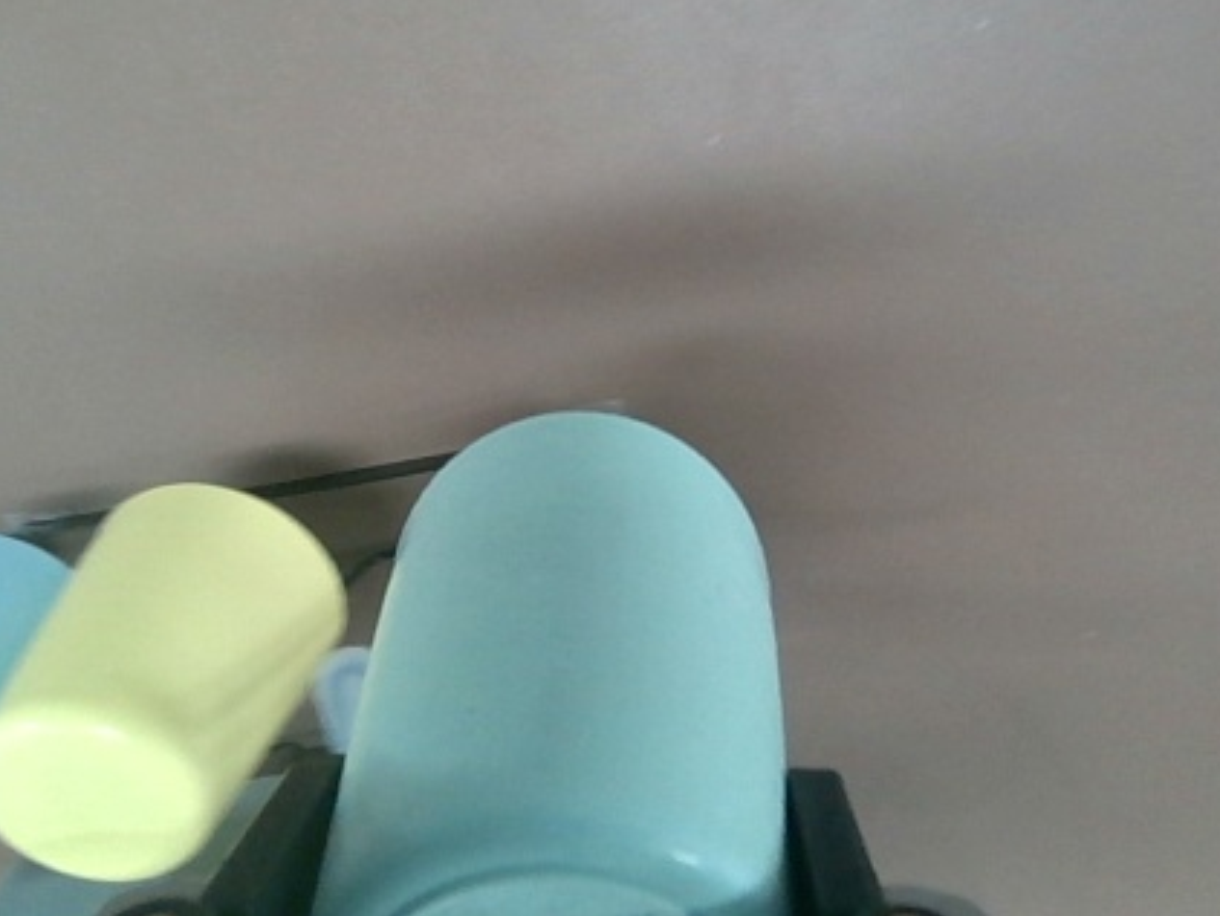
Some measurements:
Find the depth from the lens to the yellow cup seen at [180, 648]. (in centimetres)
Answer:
The z-distance from the camera to the yellow cup seen at [180, 648] is 28.1 cm.
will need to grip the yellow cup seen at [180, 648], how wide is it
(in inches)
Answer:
For the yellow cup seen at [180, 648], the width is 2.5 in.
